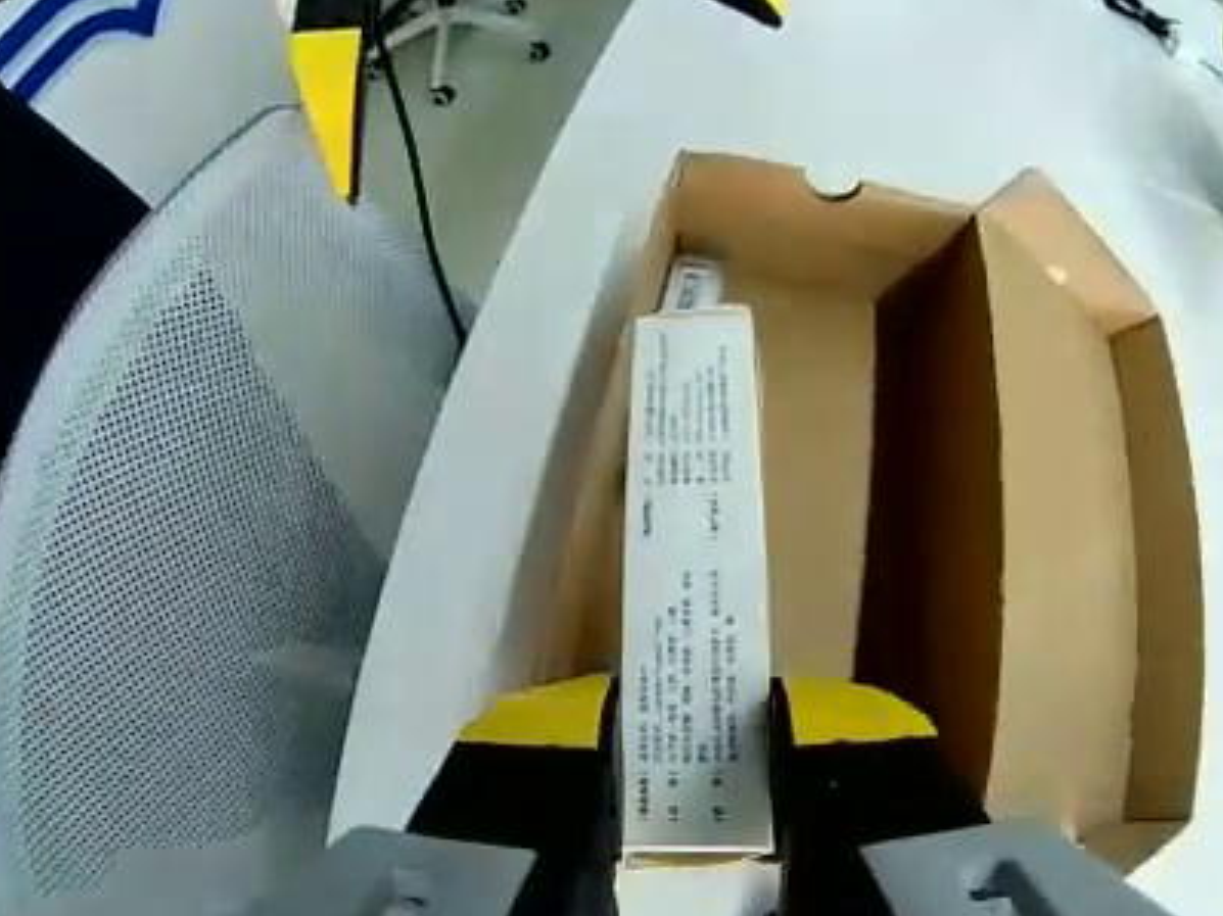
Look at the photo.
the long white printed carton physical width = 2.9 cm.
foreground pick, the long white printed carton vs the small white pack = The long white printed carton.
